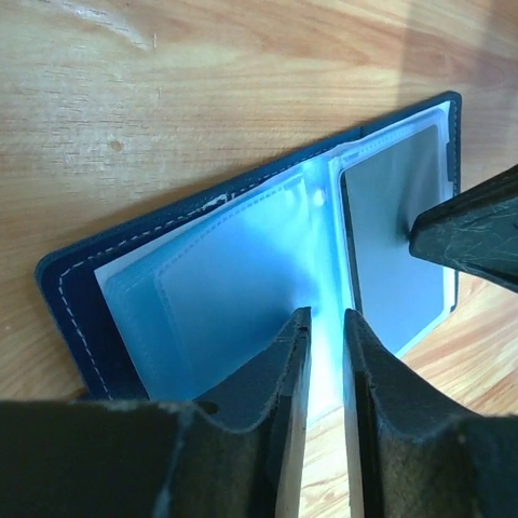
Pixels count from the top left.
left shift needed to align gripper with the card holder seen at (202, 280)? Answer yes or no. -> Yes.
